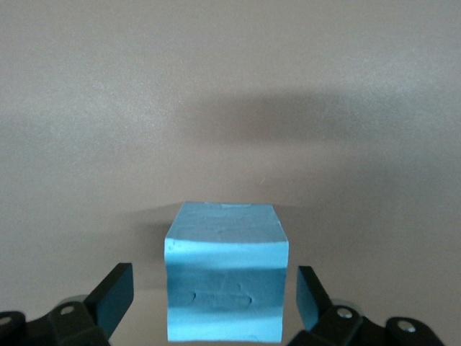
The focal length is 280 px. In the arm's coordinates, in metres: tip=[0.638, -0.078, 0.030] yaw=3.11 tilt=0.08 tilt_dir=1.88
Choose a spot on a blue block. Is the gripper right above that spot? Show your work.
Blue block: pixel (224, 285)
Going straight down, the gripper lands at: (215, 281)
Gap right in the image ≈ 0.007 m
Gap up in the image ≈ 0.015 m
Image right, in the arm's axes = (cos(yaw), sin(yaw)) = (cos(3.11), sin(3.11)) = (-1.000, 0.032)
Image up, in the arm's axes = (-sin(yaw), cos(yaw)) = (-0.032, -1.000)
Move = gap right · image right + gap up · image up = 0.007 · (-1.000, 0.032) + 0.015 · (-0.032, -1.000) = (-0.007, -0.015) m
Goal = tip + move = (0.638, -0.078) + (-0.007, -0.015) = (0.631, -0.093) m
Length of the move = √((-0.007)² + (-0.015)²) = 0.017 m
Lined up (within 0.02 m)? 0.017 < 0.02, so yes
